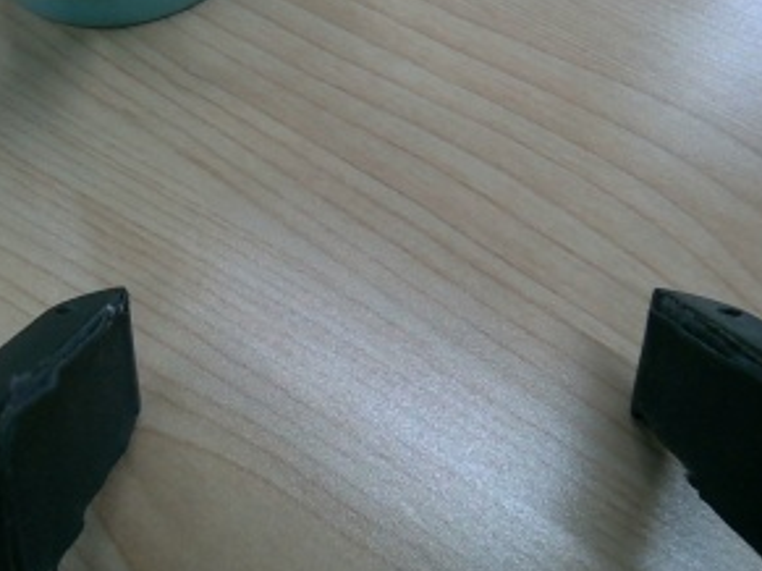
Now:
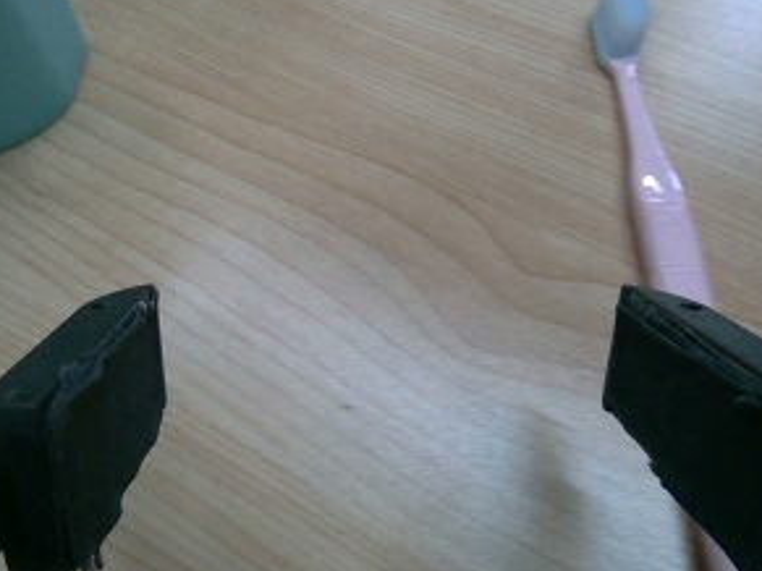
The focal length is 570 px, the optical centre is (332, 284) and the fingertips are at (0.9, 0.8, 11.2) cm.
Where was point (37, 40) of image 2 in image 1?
out of view
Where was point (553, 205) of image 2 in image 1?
out of view
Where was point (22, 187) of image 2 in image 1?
[175, 67]
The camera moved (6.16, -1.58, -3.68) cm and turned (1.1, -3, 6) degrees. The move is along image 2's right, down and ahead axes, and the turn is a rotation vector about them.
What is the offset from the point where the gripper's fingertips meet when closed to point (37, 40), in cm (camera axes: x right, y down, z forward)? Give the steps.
Match in image 1: out of view, so can't triangulate
Estimated depth ~ 17.4 cm
Right of the camera = (x - centre x) * depth / focal length = (37 - 332) * 17.4 / 570 = -9.0 cm
Down from the camera = (y - centre y) * depth / focal length = (40 - 284) * 17.4 / 570 = -7.4 cm
Offset = (right, down, depth) - fingertips = (-9.0, -7.4, 17.4) - (0.9, 0.8, 11.2) = (-9.9, -8.2, 6.2) cm
Is that point where the fingertips would close? no
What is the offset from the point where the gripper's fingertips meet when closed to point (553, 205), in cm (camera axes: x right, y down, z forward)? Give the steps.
Match in image 1: out of view, so can't triangulate
Estimated depth ~ 15.5 cm
Right of the camera = (x - centre x) * depth / focal length = (553 - 332) * 15.5 / 570 = 6.0 cm
Down from the camera = (y - centre y) * depth / focal length = (205 - 284) * 15.5 / 570 = -2.1 cm
Offset = (right, down, depth) - fingertips = (6.0, -2.1, 15.5) - (0.9, 0.8, 11.2) = (5.1, -2.9, 4.3) cm
Is that point where the fingertips would close? no
